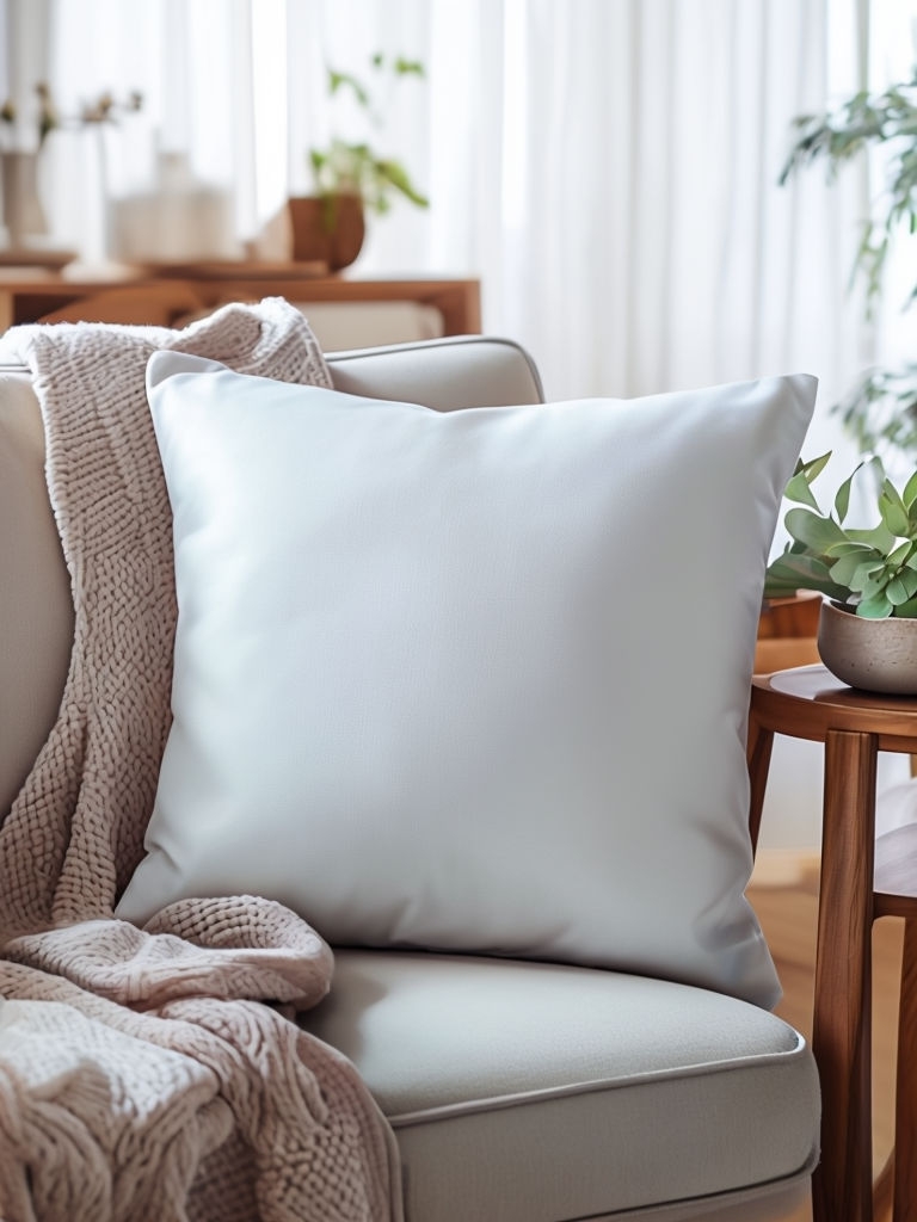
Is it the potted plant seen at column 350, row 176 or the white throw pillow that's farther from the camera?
the potted plant
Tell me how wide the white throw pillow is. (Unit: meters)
0.46 m
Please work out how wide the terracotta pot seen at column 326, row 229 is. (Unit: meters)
0.11 m
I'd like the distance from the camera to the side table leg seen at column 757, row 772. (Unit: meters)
2.24 m
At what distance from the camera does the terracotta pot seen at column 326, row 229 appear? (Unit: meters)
3.08 m
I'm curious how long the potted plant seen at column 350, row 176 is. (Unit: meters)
0.29 m
